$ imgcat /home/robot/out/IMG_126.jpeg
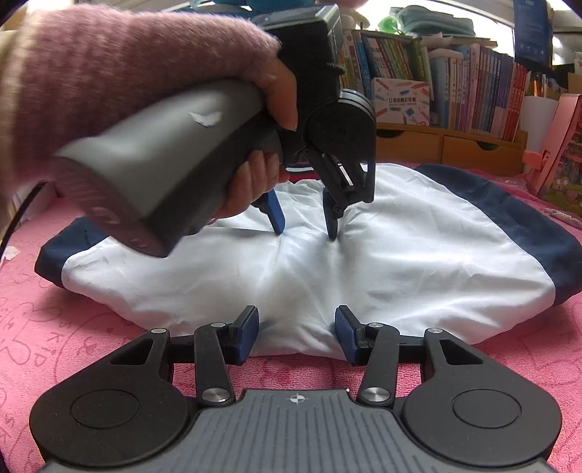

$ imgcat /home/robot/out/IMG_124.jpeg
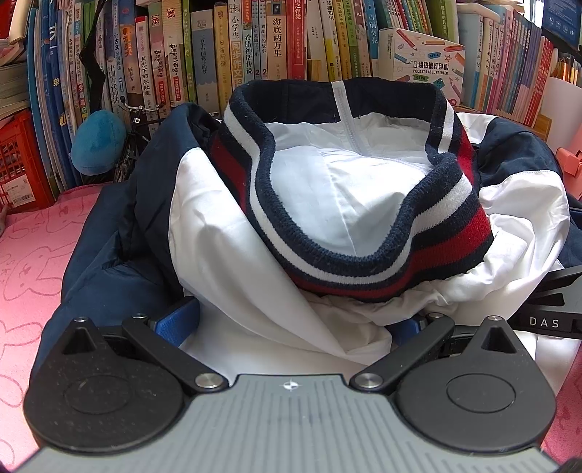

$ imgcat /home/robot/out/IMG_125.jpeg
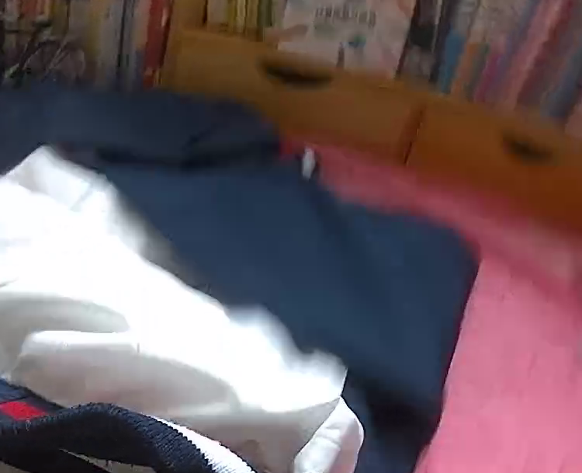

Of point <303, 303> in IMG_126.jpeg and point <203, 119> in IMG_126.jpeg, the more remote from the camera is point <303, 303> in IMG_126.jpeg.
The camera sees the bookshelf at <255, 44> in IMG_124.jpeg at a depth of 26 cm.
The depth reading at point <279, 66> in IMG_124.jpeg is 28 cm.
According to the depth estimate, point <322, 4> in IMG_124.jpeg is 26 cm from the camera.
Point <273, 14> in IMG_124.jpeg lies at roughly 24 cm from the camera.
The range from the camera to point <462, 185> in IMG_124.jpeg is 9 cm.
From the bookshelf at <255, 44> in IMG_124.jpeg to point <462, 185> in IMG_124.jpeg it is 28 cm.
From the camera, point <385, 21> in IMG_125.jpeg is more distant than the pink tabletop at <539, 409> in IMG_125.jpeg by 20 cm.
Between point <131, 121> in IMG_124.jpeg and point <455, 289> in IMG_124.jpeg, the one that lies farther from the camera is point <131, 121> in IMG_124.jpeg.
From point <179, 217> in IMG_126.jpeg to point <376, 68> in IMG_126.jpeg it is 59 cm.
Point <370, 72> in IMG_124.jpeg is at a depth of 31 cm.
